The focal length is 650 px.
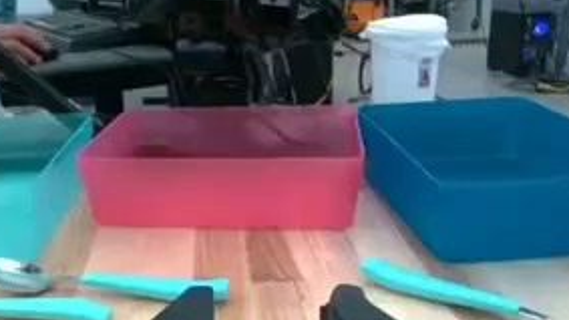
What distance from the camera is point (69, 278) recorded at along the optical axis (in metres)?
0.438

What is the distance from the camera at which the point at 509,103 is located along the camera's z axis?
2.341 ft

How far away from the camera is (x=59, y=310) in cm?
38.3

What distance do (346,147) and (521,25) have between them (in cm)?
400.5

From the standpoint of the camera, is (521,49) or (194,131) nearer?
(194,131)

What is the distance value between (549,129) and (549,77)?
3.988m

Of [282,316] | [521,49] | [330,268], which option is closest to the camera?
[282,316]

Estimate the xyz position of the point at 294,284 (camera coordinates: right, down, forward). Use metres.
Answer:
(0.006, 0.085, 0.446)

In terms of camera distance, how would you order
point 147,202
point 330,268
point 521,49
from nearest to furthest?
point 330,268 < point 147,202 < point 521,49

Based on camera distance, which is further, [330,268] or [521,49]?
[521,49]

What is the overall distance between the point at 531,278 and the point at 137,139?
395 millimetres

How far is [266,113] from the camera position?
0.682m

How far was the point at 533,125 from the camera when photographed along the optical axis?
26.80 inches

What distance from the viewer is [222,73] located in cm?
71.6

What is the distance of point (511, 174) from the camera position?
66.8cm

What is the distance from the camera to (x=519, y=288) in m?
0.458

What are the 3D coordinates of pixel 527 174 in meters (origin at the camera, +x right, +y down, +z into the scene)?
(0.235, 0.015, 0.674)

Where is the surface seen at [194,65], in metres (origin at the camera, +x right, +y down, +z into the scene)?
(-0.099, -0.101, 0.707)

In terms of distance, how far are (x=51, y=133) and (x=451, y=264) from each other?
430mm

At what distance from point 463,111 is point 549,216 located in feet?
0.754

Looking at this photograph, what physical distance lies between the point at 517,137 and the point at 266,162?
31.4 centimetres

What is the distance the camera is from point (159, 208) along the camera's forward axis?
54.4cm
